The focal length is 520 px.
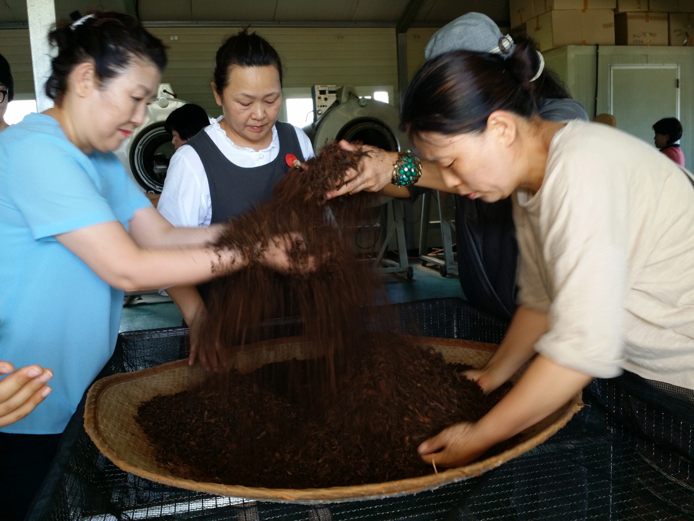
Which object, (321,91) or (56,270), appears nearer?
(56,270)

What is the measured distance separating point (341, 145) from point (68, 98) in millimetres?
567

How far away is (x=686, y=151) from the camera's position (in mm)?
5961

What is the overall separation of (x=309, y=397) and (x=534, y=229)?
58 cm

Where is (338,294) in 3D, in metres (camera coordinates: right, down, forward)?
(-0.02, 0.07, 1.10)

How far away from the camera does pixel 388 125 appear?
17.1 feet

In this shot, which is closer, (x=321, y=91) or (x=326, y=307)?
(x=326, y=307)

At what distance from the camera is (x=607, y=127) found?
2.78 ft

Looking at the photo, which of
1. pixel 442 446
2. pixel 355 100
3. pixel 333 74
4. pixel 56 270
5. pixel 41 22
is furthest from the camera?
pixel 333 74

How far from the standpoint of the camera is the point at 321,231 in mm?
1080

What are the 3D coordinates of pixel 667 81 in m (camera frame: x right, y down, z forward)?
(3.51, -1.95, 5.67)

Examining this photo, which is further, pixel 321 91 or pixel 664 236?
pixel 321 91

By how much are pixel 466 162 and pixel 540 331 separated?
43 cm

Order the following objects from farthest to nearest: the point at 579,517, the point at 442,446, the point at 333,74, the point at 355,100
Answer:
1. the point at 333,74
2. the point at 355,100
3. the point at 442,446
4. the point at 579,517

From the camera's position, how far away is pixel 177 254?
1021 mm

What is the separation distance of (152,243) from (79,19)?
1.72 feet

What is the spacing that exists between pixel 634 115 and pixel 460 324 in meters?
5.31

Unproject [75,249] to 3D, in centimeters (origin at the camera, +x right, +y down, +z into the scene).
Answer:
(-50, -2, 96)

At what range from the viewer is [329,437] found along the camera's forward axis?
919 mm

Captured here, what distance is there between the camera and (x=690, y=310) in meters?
0.84

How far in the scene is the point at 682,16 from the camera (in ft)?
18.4

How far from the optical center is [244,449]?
36.8 inches

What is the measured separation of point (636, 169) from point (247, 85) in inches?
45.3
